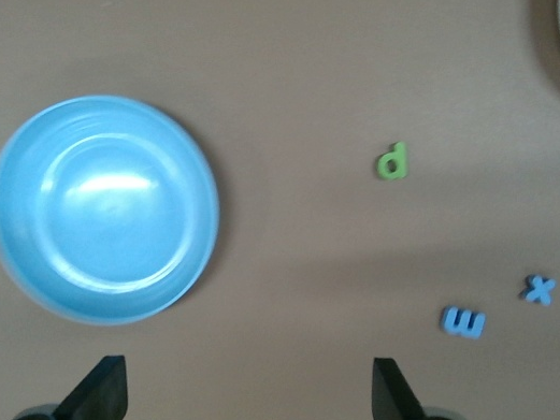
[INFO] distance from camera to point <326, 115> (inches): 15
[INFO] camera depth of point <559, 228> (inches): 15
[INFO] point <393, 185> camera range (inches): 15
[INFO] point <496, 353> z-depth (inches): 16
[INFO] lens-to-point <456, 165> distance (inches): 15
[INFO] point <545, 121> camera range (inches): 15
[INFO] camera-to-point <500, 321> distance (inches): 16
